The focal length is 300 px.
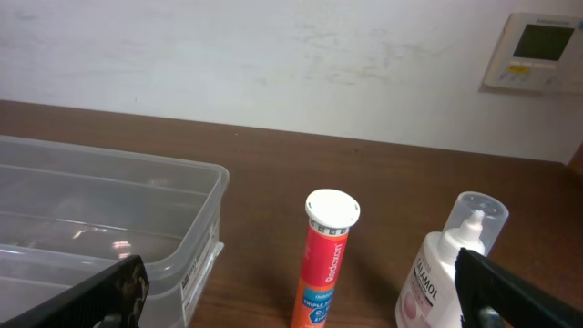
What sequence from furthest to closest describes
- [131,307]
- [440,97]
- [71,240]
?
[440,97] → [71,240] → [131,307]

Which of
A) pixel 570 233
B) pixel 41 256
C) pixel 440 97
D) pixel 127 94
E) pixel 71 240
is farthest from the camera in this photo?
pixel 127 94

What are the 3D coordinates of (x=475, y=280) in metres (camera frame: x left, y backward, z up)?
(-0.051, -0.080, -0.032)

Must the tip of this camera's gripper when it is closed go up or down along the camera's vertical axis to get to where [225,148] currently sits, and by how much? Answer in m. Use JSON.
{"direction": "up", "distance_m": 0.060}

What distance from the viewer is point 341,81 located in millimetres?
573

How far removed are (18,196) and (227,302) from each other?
261 mm

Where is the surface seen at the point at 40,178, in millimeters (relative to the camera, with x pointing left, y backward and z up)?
(262, -308, -16)

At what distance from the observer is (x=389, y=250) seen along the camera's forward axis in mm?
351

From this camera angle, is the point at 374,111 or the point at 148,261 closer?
the point at 148,261

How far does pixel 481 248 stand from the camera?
7.72 inches

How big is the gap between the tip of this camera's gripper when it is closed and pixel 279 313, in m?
0.20

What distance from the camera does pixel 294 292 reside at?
0.943 feet

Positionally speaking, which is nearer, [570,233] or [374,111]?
[570,233]

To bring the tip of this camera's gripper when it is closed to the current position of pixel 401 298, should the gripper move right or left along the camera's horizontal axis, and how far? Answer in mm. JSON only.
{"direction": "right", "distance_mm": 103}

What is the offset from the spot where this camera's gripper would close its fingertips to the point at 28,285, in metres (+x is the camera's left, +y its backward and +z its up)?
(0.173, -0.100, -0.047)

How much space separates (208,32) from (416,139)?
0.47 meters

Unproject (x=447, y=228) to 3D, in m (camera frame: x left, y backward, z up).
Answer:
(-0.114, -0.210, -0.047)

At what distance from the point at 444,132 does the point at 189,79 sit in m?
0.53

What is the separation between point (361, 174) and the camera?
0.50 m

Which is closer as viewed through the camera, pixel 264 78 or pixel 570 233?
pixel 570 233

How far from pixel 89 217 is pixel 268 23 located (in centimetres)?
41.9

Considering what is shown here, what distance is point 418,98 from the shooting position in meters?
0.58

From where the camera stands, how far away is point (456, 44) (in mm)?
523

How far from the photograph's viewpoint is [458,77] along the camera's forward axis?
55.0 centimetres

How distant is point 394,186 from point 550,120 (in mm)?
378

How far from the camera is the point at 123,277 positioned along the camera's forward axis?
0.264 feet

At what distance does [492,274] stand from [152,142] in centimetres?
54.7
